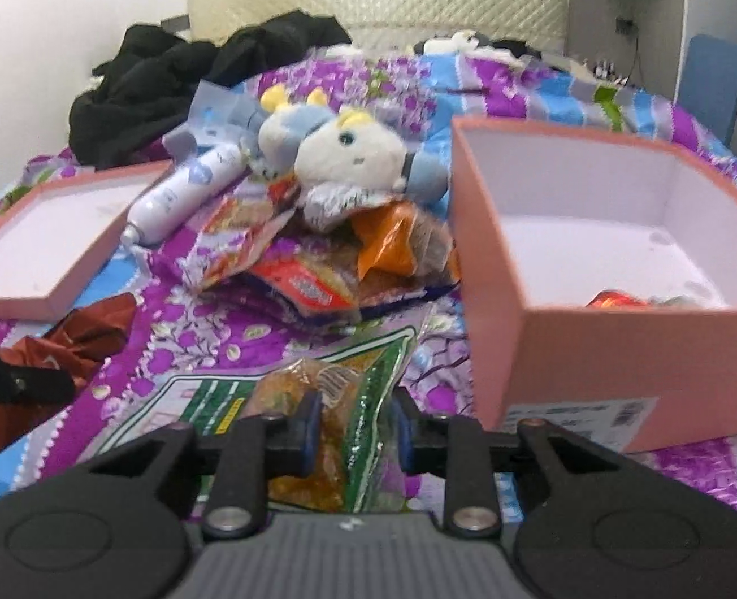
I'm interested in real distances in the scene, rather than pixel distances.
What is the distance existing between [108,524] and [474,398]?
9.68 inches

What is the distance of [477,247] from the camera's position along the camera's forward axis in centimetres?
27.9

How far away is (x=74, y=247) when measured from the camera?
17.88 inches

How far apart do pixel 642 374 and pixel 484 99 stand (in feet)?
2.110

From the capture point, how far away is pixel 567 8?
1516 millimetres

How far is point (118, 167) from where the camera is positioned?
0.649m

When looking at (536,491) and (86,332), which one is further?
(86,332)

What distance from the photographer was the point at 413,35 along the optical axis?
1665 mm

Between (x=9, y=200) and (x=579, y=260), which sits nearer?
(x=579, y=260)

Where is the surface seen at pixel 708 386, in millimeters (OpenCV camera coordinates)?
(195, 50, 177)

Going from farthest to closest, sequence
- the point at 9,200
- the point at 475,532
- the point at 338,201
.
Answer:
the point at 9,200 → the point at 338,201 → the point at 475,532

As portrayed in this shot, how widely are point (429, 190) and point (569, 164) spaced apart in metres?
0.175

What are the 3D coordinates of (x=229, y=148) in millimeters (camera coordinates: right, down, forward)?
(-200, -219, 558)

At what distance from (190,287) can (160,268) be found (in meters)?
0.051

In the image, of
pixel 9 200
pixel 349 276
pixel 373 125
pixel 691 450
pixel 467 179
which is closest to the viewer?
pixel 691 450

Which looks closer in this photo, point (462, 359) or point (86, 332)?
point (86, 332)

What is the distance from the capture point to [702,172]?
0.356m

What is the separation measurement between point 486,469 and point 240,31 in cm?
100.3

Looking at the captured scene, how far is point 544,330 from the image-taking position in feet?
0.532

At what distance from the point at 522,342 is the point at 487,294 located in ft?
0.249

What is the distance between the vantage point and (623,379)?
0.176 metres

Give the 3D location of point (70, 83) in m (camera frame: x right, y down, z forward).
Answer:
(-1.328, -0.977, 1.343)

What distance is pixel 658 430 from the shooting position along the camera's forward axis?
202 millimetres
